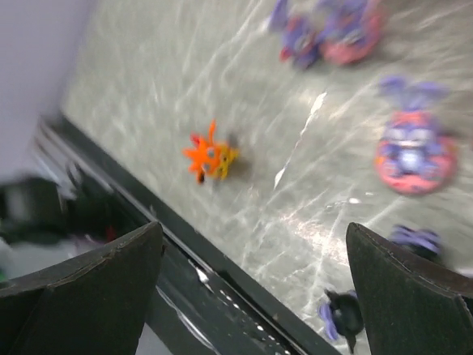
Is the lilac-pink figurine near x=416, y=160 left or right of the robot hand?
Hmm, right.
Is the orange toy near x=211, y=156 on the left or right of the gripper as seen in the photo?
I'm going with left.
How far is it, along the gripper's heading, from the fingertips to the lilac-pink figurine near x=416, y=160?
10.4 centimetres more.
Along the gripper's pointing direction, would the orange toy near x=211, y=156 lie beyond a 10 centimetres advance? True or false?
True
